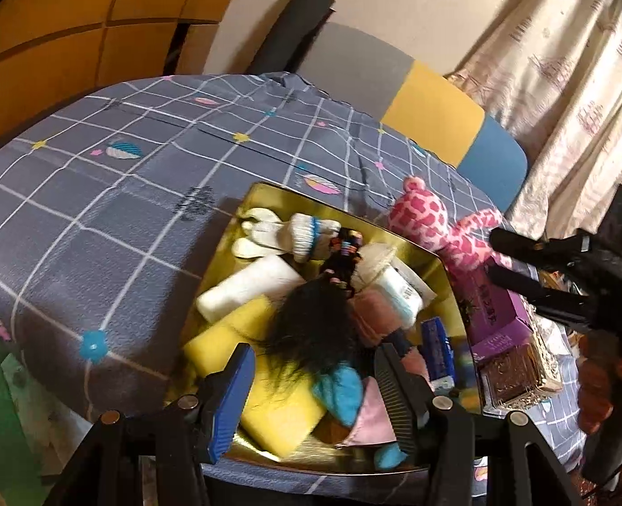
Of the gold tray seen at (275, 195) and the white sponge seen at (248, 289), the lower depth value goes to the white sponge.
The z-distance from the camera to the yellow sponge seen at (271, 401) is 154 mm.
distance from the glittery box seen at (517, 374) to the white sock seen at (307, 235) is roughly 301 mm
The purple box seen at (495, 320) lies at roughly 248 mm from the camera.
